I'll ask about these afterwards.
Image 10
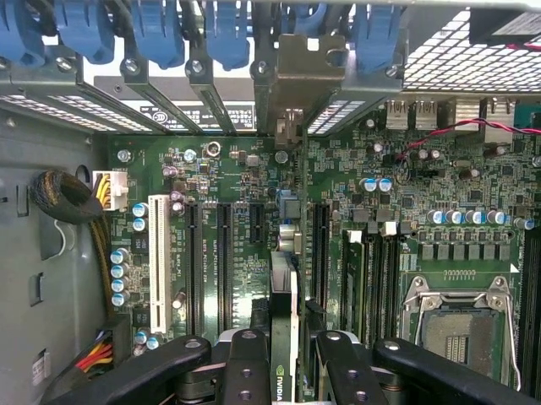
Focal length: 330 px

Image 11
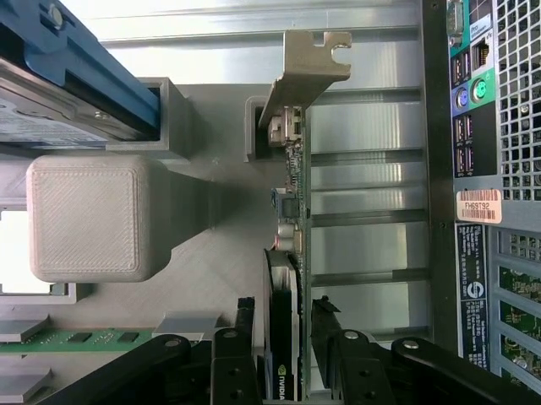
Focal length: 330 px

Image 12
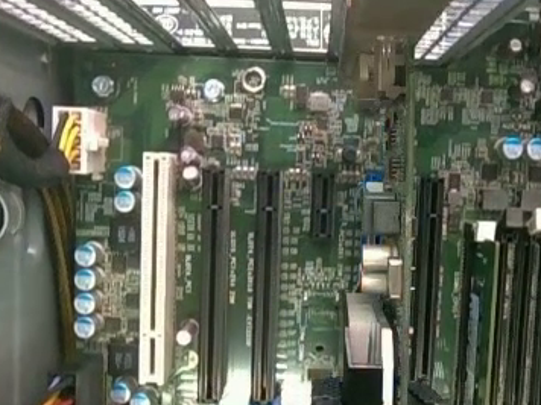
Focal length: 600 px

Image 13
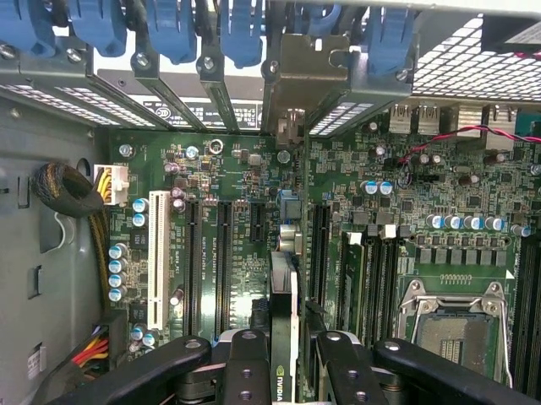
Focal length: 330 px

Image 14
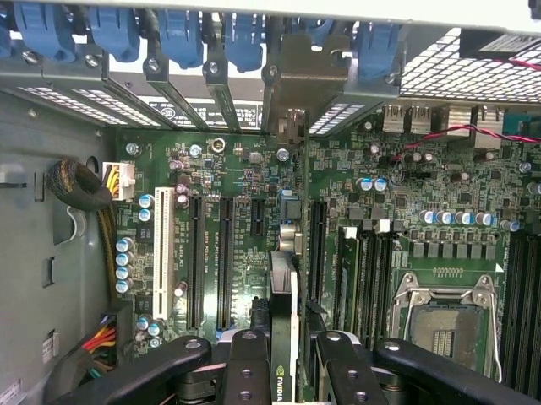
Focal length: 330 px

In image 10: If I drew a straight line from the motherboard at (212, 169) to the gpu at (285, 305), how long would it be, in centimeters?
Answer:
Around 11.5 cm, point to point.
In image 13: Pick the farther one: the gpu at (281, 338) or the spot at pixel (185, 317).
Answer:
It's the spot at pixel (185, 317).
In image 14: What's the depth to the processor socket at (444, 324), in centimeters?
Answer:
About 23.6 cm.
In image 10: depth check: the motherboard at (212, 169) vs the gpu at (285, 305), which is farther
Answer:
That would be the motherboard.
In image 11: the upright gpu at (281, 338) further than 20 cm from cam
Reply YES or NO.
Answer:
NO
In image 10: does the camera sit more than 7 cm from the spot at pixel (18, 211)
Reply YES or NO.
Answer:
YES
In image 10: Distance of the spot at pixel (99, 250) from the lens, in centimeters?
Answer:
Approximately 20.7 cm.
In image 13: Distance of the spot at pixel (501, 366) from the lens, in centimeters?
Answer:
22.9 cm.
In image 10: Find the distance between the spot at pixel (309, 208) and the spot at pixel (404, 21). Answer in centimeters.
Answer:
Roughly 13.1 cm in a straight line.
